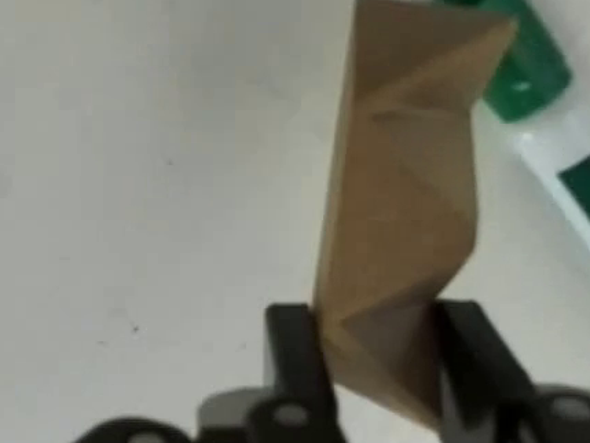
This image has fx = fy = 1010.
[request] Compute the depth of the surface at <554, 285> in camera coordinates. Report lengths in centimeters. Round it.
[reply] approx. 21 centimeters
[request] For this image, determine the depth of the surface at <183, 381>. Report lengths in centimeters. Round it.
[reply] approx. 21 centimeters
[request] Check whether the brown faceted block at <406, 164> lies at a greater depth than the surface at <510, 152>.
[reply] nope
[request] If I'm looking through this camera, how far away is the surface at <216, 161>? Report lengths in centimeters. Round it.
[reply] approx. 20 centimeters
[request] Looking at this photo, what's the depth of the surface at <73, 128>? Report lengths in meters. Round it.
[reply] approx. 0.20 meters
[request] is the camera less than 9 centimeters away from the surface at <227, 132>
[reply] nope
